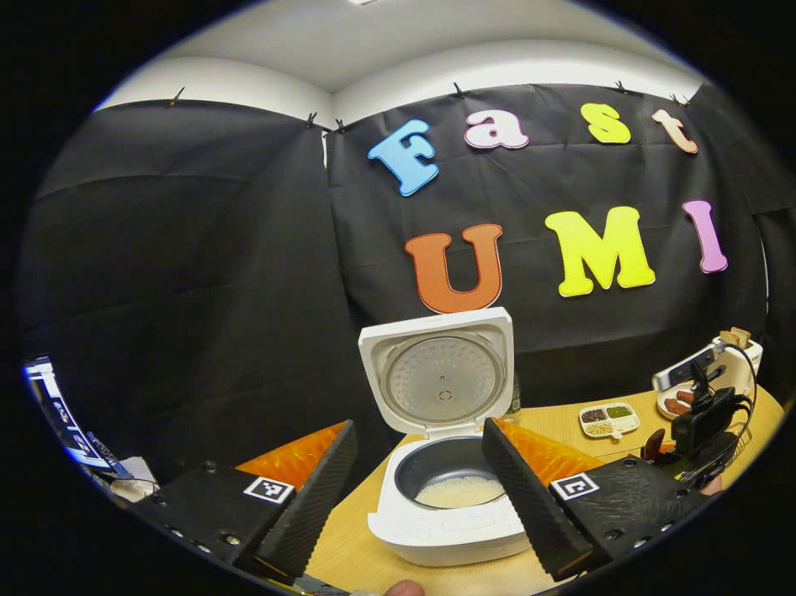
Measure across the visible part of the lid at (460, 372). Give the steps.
Actual span ≈ 23.0 cm
Opposite edges: (371, 385), (512, 366)
Apparent span = √((512 - 371)² + (385 - 366)²) = 142 px
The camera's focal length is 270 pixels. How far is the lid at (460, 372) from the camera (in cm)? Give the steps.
Depth = focal length · actual span / apparent span = 270 · 23.0 / 142 = 43.7 cm
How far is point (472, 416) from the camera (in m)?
0.452
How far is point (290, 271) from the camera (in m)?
0.759
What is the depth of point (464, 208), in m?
0.804
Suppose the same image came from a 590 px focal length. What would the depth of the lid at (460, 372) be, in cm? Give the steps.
Depth = focal length · actual span / apparent span = 590 · 23.0 / 142 = 95.6 cm
